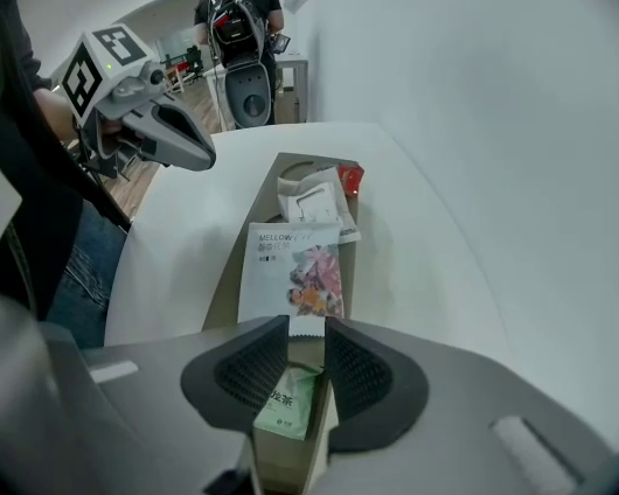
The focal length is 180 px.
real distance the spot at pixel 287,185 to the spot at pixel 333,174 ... 5.0 centimeters
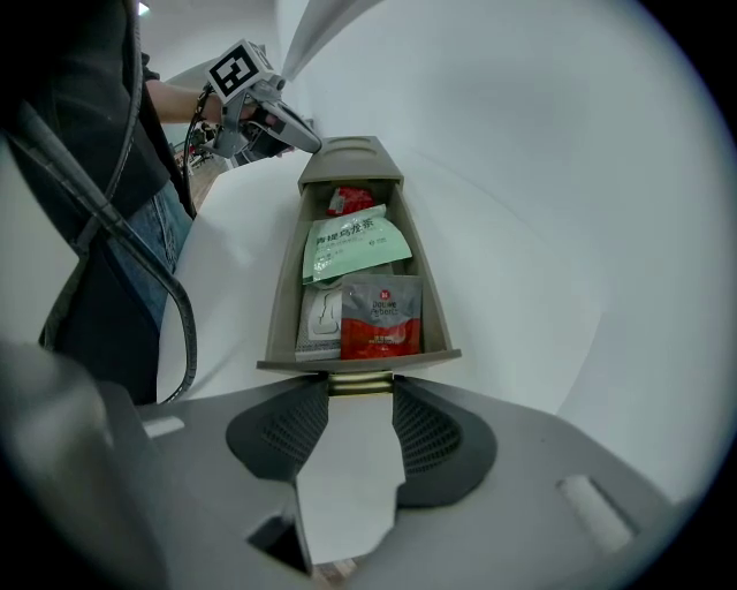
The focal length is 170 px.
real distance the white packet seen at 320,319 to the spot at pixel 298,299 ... 2.8 centimeters
